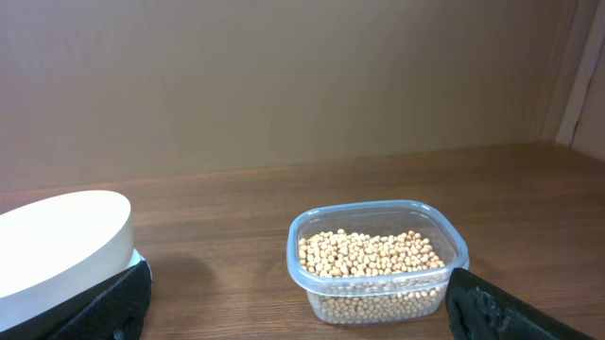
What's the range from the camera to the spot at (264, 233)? roughly 43.1 cm
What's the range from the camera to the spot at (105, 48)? roughly 52.8 cm
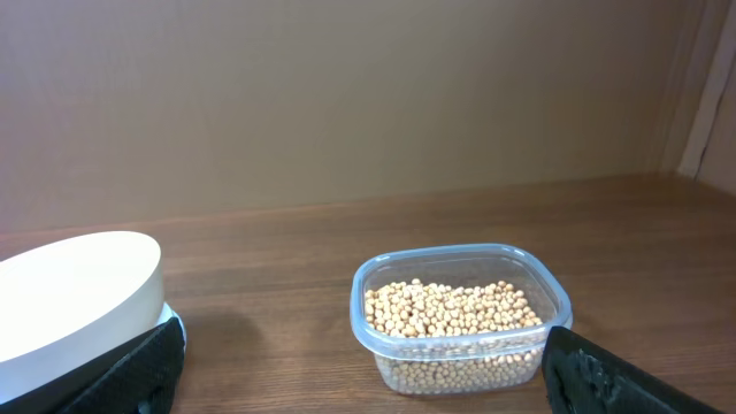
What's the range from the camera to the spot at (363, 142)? roughly 59.3 cm
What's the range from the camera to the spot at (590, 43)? roughly 54.2 cm
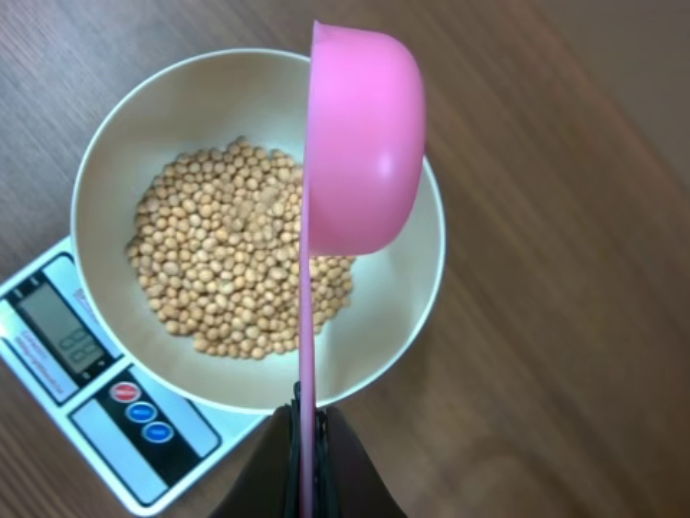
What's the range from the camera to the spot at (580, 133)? roughly 40.8 cm
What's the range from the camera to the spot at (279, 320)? roughly 24.9 cm
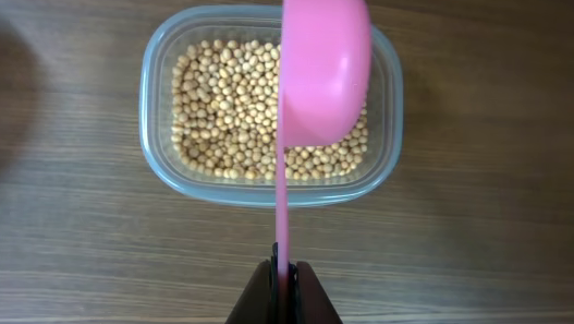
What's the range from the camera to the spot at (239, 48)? roughly 23.8 cm
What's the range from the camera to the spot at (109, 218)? roughly 26.9 cm
